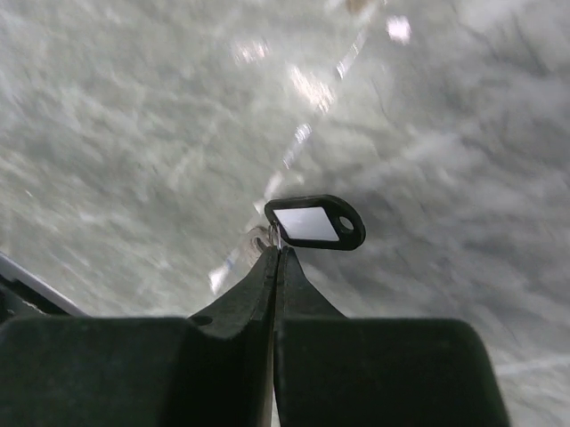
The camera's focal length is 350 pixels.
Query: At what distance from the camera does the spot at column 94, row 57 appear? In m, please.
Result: 0.143 m
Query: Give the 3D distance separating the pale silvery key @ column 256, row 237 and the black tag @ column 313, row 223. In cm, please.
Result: 3.2 cm
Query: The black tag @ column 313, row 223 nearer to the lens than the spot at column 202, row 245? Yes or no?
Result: Yes
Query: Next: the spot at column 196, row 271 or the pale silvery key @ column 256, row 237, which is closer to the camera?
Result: The pale silvery key @ column 256, row 237
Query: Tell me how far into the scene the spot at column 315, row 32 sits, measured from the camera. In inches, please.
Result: 4.3 in
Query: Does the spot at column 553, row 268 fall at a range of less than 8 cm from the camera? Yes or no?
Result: No
